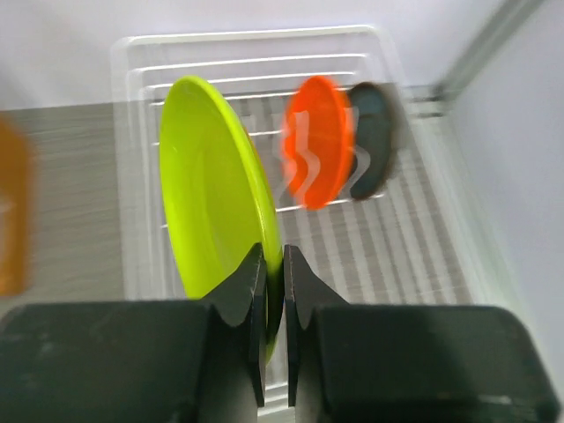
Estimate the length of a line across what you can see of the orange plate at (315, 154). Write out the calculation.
Physical span ~ 14.8 cm
Opposite edges: (317, 76), (317, 209)
Span in pixels = 209 - 76 = 133 px
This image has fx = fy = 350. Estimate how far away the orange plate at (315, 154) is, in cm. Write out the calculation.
Distance = focal length * physical span / span in pixels = 350 * 14.8 / 133 = 38.9 cm
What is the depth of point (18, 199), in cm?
38.6
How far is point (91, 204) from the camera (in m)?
0.420
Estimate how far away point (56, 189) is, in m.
0.421
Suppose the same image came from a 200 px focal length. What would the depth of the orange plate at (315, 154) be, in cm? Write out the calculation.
Distance = focal length * physical span / span in pixels = 200 * 14.8 / 133 = 22.3 cm
